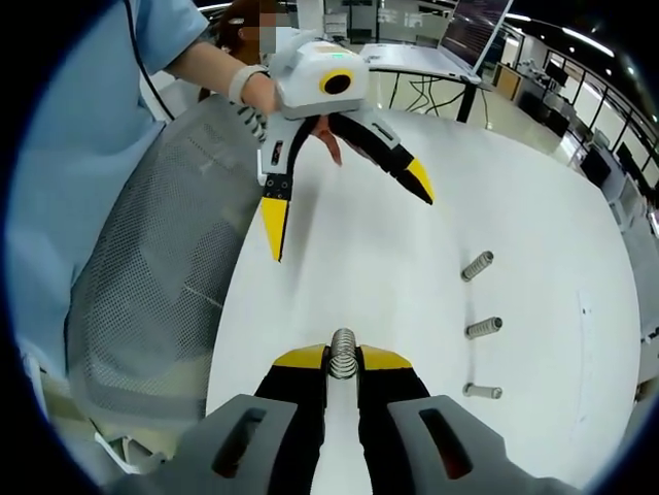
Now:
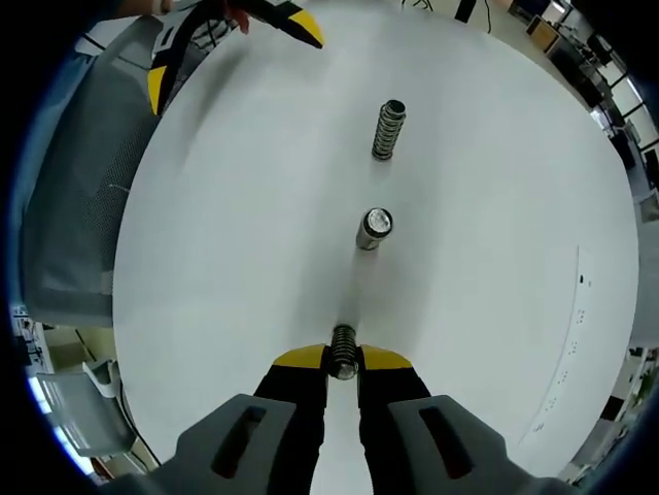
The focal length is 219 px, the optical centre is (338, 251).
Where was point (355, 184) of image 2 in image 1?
[458, 301]
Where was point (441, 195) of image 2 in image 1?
[500, 296]
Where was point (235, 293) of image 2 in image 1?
hidden
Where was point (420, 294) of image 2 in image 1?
[500, 356]
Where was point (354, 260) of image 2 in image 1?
[466, 347]
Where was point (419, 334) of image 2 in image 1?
[503, 378]
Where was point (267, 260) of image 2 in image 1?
[416, 360]
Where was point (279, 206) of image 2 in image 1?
[418, 323]
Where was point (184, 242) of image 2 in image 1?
hidden
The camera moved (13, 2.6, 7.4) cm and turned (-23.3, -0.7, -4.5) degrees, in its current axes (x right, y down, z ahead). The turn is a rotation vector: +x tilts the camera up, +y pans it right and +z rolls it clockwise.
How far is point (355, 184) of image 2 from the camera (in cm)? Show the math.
Match in image 1: (458, 301)
Lens distortion: too large to triangulate
Depth by eye ≈ 15.7 cm
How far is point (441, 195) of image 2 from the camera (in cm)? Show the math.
Match in image 1: (500, 296)
Lens distortion: too large to triangulate
Depth by eye ≈ 15.4 cm
